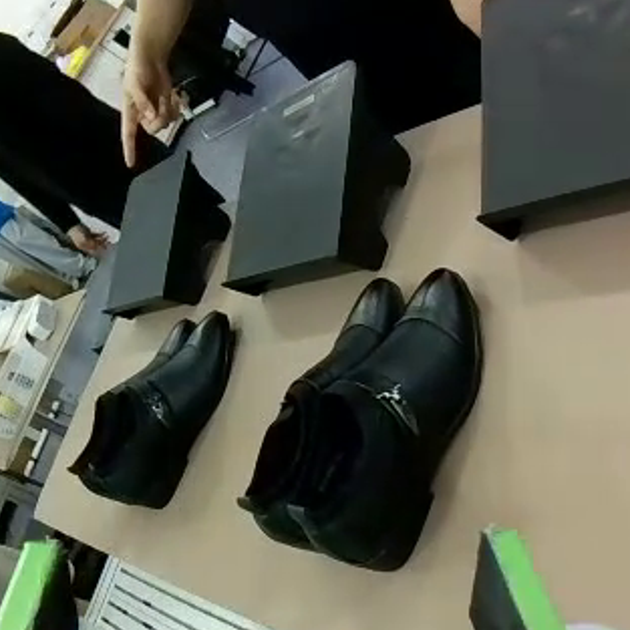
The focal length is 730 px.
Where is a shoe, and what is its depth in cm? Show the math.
Position in the image: (389, 417)
Opposite edges: (326, 387), (451, 439)
Size in pixels = sqrt((451 - 326)^2 + (439 - 387)^2) = 135 px
Physical size ≈ 11.1 cm
Distance from the camera = focal length * physical size / size in pixels = 730 * 11.1 / 135 = 60.0 cm
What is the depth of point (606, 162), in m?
0.483
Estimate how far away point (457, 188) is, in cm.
73.2
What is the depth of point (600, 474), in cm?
45.9
